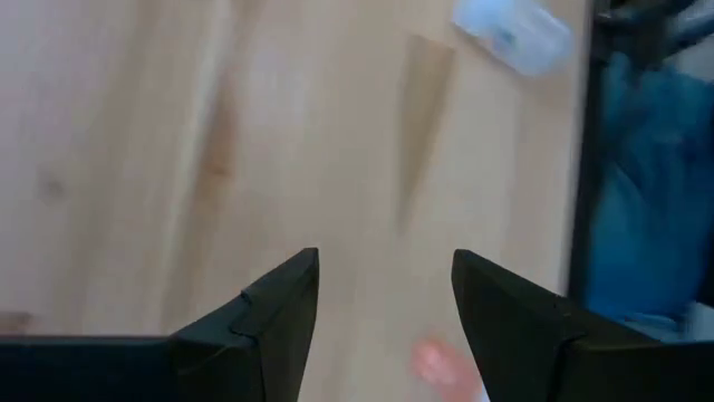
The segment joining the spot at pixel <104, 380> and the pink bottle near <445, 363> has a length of 0.20 m.
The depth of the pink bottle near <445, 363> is 0.21 m.
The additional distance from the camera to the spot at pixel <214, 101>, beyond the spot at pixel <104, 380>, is 0.14 m.
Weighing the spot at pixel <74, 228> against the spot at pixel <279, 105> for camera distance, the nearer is the spot at pixel <74, 228>.
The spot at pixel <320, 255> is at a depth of 0.19 m.
